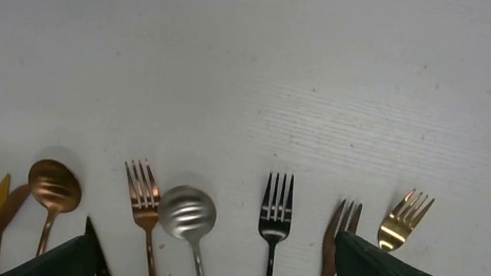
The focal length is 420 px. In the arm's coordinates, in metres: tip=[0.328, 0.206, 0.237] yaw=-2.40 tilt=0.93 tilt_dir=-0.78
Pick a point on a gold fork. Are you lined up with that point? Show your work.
Gold fork: pixel (396, 228)
Where the gripper would land if it went straight down: (239, 223)
Offset right in the image ≈ 0.130 m
Offset up in the image ≈ -0.004 m
Image right, in the arm's axes = (cos(yaw), sin(yaw)) = (cos(-2.40), sin(-2.40)) = (-0.737, -0.675)
Image up, in the arm's axes = (-sin(yaw), cos(yaw)) = (0.675, -0.737)
Move = offset right · image right + offset up · image up = 0.130 · (-0.737, -0.675) + (-0.004) · (0.675, -0.737) = (-0.099, -0.085) m
Target = tip + move = (0.328, 0.206) + (-0.099, -0.085) = (0.229, 0.121) m
Distance to move = √((-0.099)² + (-0.085)²) = 0.130 m
Lined up (within 0.02 m)? 0.130 ≥ 0.02, so no
